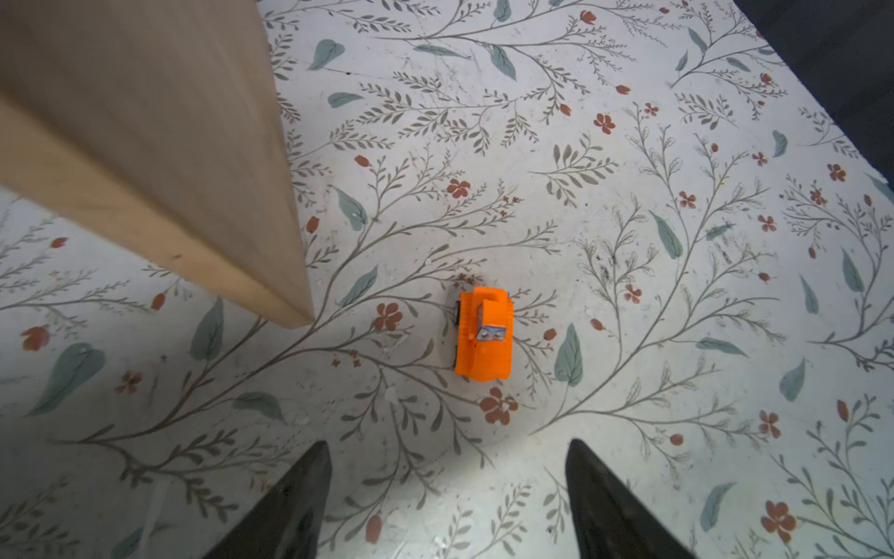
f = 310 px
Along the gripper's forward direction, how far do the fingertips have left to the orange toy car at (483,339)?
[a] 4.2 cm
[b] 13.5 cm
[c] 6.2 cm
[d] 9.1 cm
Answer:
[c] 6.2 cm
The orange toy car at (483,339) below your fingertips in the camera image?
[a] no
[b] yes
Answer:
[a] no
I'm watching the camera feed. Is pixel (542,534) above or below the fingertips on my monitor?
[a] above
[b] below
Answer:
[b] below
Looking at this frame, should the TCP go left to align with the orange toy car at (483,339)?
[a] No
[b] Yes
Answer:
[a] No
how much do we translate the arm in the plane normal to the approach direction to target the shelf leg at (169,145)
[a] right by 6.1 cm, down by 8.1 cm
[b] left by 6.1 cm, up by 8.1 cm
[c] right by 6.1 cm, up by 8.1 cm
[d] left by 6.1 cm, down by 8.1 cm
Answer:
[b] left by 6.1 cm, up by 8.1 cm
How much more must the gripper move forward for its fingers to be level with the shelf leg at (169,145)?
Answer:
1.4 cm
